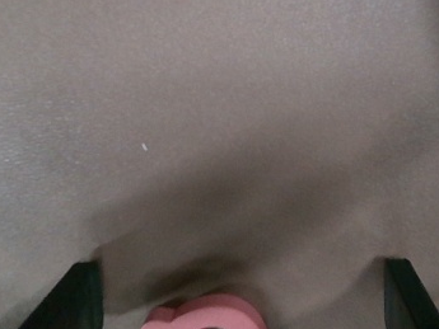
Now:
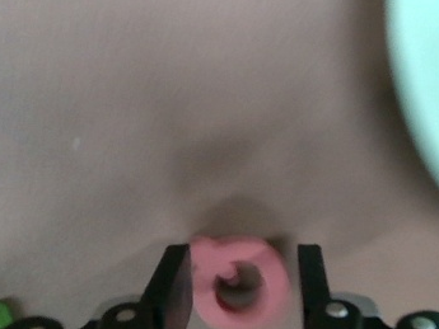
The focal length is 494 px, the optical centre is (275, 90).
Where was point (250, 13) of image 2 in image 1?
out of view
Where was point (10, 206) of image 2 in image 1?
[76, 218]
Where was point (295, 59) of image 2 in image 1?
[386, 36]
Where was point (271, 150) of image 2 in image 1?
[364, 144]
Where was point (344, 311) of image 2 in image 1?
on the gripper
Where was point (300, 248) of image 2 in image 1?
on the gripper
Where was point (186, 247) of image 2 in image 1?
on the gripper
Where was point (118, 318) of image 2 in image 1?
on the gripper
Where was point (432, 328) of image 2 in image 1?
on the gripper
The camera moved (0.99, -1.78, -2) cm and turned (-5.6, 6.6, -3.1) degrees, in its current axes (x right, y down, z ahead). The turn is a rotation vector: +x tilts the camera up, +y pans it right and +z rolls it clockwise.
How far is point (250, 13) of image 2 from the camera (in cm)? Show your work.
Match in image 1: out of view, so can't triangulate
Estimated depth ≈ 15.7 cm
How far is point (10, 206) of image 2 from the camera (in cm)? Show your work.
Match in image 1: (76, 218)
Lens distortion: small
Corrected for the turn = (76, 218) rotated by (5.6, -6.6, 3.1) degrees = (5, 160)
Disparity in y = 160 − 206 = -46 px
Pixels from centre = 160 − 90 = 70 px
Depth = (focal length × move down − pixels from centre × move ahead) ÷ disparity = (494 × (-1.78) − 70 × (-2)) ÷ (-46) = (-879.32 − (-140)) ÷ (-46) = -739.32 ÷ (-46) = 16.1 cm
